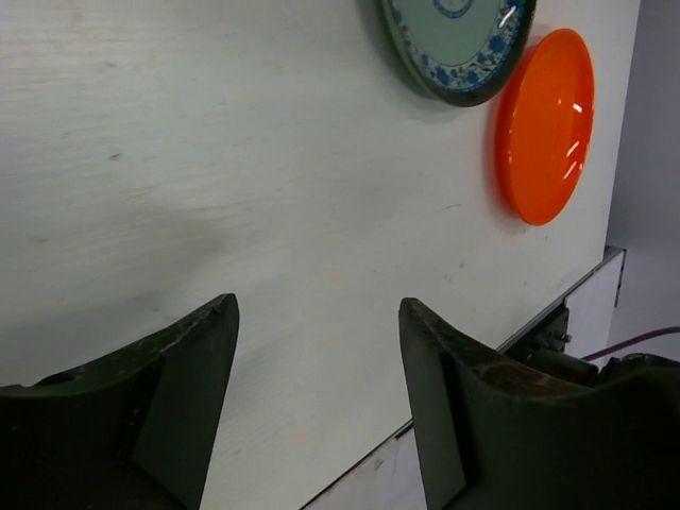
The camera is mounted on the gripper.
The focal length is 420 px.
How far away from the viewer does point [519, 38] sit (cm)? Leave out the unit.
27.3

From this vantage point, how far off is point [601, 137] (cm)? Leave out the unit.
45.0

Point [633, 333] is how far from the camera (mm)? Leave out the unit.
616

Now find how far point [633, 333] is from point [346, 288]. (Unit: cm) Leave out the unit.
58.8

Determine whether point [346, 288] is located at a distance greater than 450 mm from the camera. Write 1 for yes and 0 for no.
0

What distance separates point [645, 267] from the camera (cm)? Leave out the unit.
57.4

